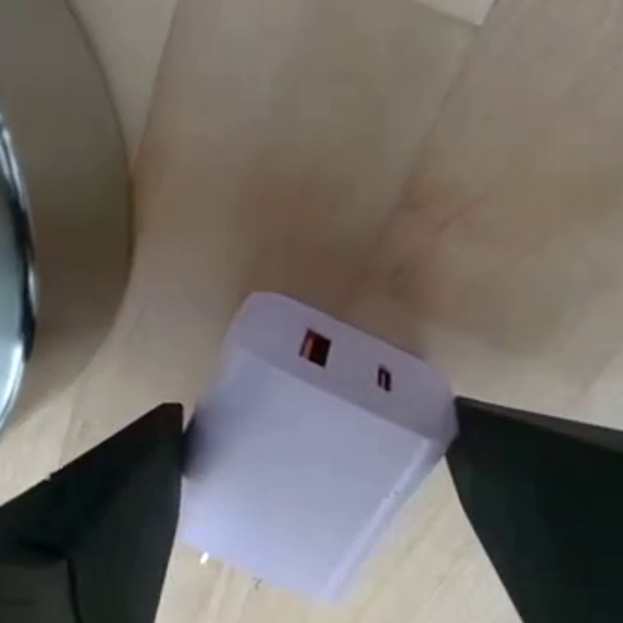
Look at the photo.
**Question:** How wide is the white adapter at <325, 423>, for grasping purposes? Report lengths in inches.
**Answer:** Approximately 1.5 inches.

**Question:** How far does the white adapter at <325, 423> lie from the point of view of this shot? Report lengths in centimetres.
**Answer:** Looks like 9.7 centimetres.

